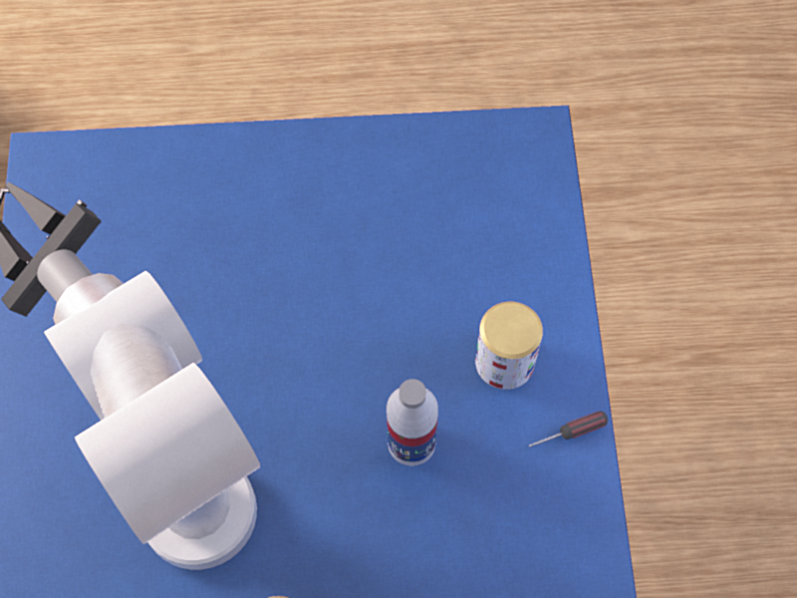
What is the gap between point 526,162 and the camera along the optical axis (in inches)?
65.03

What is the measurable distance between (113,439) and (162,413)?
1.71 inches

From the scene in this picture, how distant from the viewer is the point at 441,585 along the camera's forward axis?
1.41 meters

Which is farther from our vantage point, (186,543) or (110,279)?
(186,543)

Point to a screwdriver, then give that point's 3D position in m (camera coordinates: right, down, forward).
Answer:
(580, 427), at (0.222, 0.156, 1.472)

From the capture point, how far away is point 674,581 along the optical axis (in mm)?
2298

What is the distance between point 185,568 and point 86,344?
403 millimetres

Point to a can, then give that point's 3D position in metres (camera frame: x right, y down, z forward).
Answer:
(508,345), at (0.129, 0.054, 1.419)

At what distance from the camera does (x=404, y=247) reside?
1598mm

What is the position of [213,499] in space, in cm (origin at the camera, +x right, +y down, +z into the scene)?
(-20.3, 22.0, 132.5)

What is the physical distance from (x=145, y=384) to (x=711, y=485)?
161.5 centimetres

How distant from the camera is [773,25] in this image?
2845 mm

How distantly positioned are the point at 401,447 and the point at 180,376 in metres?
0.47

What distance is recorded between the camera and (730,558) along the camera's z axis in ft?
7.60

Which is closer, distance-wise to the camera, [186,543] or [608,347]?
[186,543]

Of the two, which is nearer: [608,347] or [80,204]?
[80,204]

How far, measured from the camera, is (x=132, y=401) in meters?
0.99

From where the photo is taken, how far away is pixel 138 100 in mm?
2767

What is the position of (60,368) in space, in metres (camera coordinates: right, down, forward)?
(-0.428, 0.088, 1.529)
